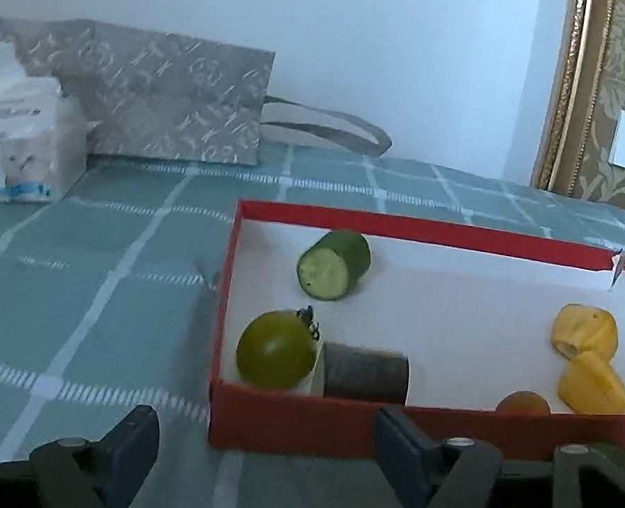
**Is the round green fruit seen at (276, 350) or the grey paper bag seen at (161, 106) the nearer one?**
round green fruit

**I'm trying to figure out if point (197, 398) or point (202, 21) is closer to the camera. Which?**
point (197, 398)

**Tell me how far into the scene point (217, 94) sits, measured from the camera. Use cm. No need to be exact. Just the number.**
49

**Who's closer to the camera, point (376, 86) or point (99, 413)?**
point (99, 413)

